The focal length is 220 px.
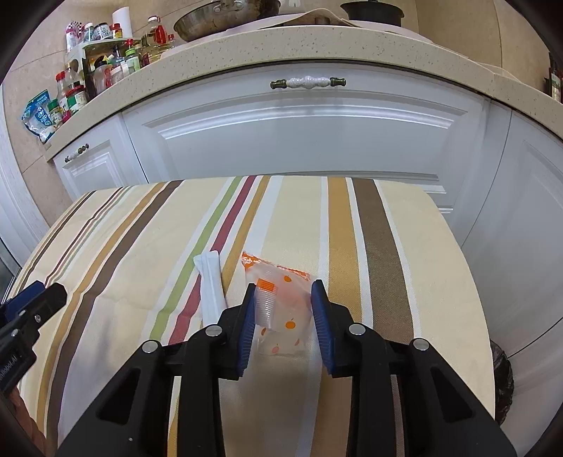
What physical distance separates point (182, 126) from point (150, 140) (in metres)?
0.088

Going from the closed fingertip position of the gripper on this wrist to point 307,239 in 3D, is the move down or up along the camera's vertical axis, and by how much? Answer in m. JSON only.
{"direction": "up", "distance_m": 0.034}

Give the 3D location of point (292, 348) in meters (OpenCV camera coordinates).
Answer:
(0.005, 0.071, 0.123)

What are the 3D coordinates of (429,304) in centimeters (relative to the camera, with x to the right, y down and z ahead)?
(11.0, 5.2, 13.1)

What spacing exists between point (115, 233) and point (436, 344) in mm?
376

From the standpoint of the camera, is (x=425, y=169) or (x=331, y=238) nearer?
(x=331, y=238)

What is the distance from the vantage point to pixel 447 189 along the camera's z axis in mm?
411

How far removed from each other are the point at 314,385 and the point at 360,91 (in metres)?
0.399

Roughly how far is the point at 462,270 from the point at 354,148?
29.9cm

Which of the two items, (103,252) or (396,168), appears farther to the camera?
(396,168)

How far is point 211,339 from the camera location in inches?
2.82

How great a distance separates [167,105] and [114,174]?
0.245m

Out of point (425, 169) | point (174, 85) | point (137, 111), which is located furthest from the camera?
point (425, 169)

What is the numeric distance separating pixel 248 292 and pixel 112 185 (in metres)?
0.557

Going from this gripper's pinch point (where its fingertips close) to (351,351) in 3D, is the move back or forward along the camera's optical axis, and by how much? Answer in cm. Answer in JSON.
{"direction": "back", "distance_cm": 5.9}

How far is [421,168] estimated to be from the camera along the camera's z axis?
383mm

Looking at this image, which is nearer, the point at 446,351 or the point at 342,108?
the point at 446,351

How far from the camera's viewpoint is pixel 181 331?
13.7cm

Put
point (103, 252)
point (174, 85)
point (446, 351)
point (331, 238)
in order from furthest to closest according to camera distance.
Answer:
point (174, 85), point (103, 252), point (331, 238), point (446, 351)

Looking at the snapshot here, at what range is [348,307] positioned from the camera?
0.141m

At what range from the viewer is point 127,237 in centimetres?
22.8

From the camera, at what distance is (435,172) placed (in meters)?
0.385

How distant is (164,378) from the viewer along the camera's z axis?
57mm

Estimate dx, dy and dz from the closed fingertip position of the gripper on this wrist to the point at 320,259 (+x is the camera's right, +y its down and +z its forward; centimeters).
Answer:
(2.9, -1.8, 4.7)

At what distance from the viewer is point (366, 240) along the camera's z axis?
0.607ft

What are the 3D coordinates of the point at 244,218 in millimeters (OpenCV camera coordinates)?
(-43, -19, 227)

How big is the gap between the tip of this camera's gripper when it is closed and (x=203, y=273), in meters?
0.079
